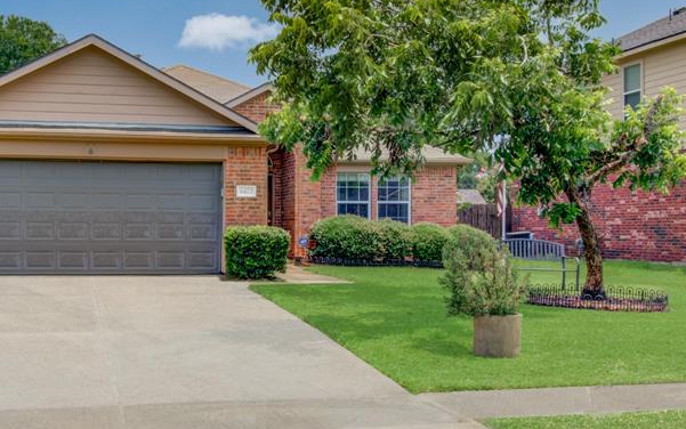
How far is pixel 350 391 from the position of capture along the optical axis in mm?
7054

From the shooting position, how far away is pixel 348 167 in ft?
73.2

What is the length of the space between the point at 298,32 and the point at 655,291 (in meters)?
7.32

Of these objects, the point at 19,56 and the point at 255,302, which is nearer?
the point at 255,302

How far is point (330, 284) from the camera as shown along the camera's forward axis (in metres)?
14.9

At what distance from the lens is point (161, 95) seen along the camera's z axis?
16372mm

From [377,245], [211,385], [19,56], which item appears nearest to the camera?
[211,385]

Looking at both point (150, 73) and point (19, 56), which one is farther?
point (19, 56)

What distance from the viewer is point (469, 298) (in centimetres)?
862

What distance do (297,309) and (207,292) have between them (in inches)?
96.8

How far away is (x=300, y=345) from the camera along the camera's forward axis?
9.09 metres

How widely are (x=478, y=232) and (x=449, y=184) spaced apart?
4.98m

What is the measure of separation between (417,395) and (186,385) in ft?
6.94

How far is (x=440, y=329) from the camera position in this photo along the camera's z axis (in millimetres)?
10206

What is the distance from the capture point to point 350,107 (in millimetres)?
11879

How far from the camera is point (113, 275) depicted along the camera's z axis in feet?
51.3

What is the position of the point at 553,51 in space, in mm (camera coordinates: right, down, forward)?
(3075, -2409, 11782)

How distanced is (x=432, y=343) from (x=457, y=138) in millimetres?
4026

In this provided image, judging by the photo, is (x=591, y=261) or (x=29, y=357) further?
(x=591, y=261)

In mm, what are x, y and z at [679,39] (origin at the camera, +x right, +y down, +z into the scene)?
(8525, -4483, 20712)

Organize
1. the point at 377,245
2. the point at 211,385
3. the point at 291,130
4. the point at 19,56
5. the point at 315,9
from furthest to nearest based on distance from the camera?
the point at 19,56, the point at 377,245, the point at 291,130, the point at 315,9, the point at 211,385

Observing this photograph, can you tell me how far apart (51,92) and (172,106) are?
8.44 ft

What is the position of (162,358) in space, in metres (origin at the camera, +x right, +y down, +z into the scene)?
(-1.95, 1.56, 8.19)
